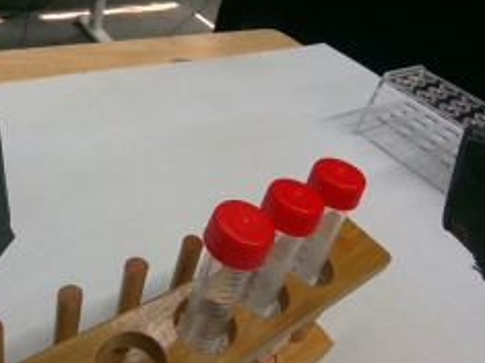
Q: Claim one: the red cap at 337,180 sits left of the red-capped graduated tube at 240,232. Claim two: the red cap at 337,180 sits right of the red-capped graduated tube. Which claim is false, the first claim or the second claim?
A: the first claim
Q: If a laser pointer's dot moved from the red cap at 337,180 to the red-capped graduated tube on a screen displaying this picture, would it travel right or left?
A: left
